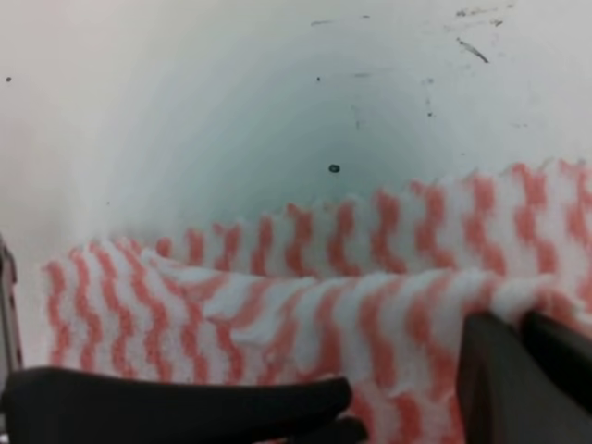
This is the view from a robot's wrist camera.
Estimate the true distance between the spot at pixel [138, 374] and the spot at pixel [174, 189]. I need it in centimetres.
7.4 cm

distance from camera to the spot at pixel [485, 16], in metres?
0.192 m

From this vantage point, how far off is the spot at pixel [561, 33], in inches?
7.2 in

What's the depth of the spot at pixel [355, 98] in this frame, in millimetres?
199 mm

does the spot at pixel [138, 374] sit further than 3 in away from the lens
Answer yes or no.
yes

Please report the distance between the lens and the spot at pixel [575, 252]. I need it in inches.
6.3 in

